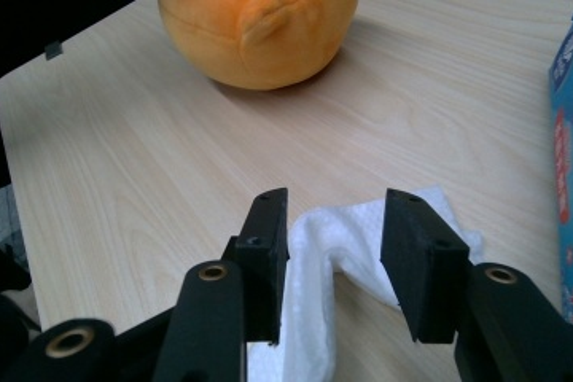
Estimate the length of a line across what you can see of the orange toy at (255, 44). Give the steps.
Real size ≈ 11.2 cm
Opposite edges: (175, 44), (339, 44)
Apparent size = 339 - 175 = 164 px
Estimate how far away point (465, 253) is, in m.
0.067
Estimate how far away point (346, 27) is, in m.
0.236
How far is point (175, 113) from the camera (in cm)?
29.0
